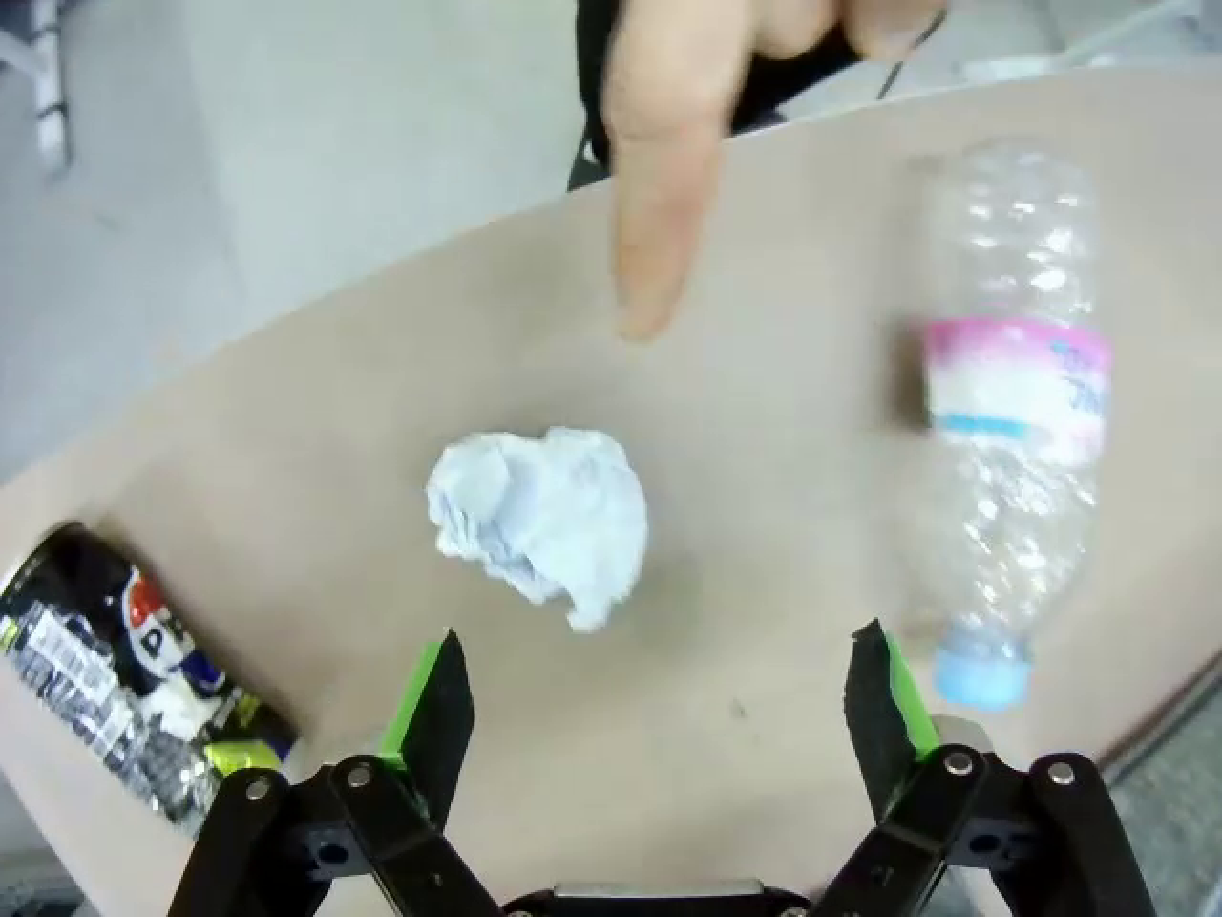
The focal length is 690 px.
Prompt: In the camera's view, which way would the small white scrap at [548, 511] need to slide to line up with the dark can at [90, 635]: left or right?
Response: left

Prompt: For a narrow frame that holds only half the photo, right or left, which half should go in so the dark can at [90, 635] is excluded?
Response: right

